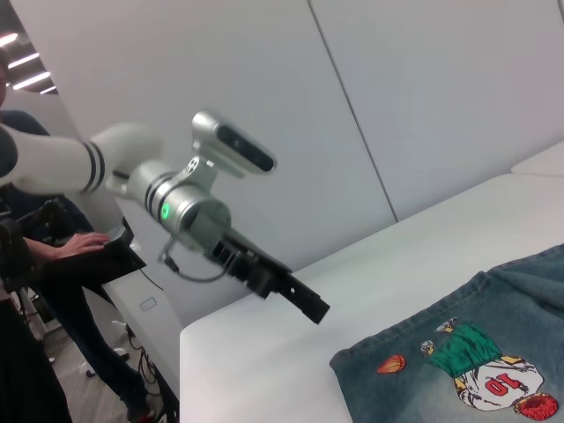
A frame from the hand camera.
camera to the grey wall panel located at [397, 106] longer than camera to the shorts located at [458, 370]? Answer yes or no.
yes

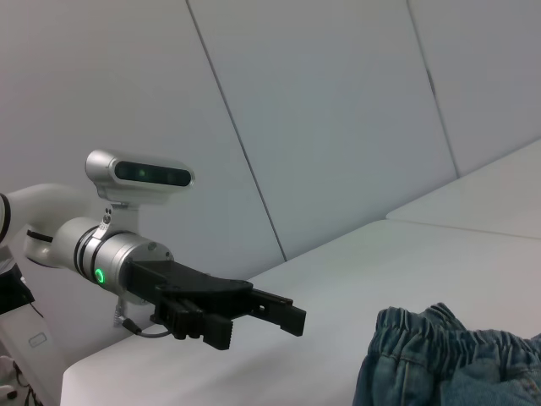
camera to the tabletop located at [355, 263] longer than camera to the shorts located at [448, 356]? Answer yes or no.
yes

